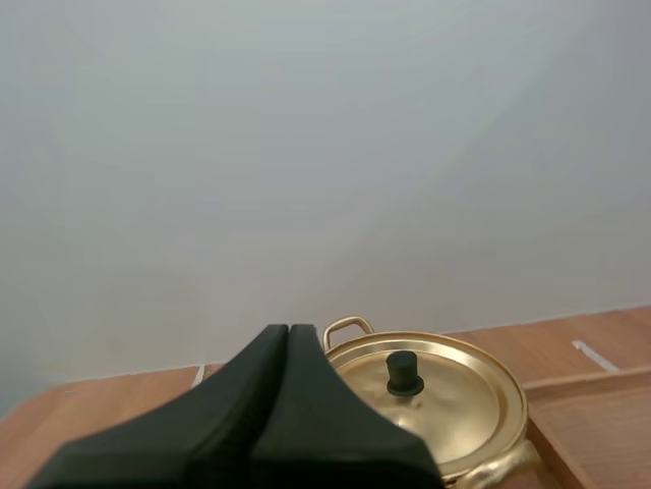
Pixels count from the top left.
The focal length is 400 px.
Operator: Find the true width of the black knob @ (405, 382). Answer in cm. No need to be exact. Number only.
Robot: 2
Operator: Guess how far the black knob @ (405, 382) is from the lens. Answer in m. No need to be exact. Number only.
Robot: 0.29
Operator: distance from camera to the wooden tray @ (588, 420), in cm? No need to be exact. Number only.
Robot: 33
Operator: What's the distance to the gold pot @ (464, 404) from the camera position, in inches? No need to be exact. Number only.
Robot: 11
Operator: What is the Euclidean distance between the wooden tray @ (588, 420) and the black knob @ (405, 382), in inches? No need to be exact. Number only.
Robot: 7
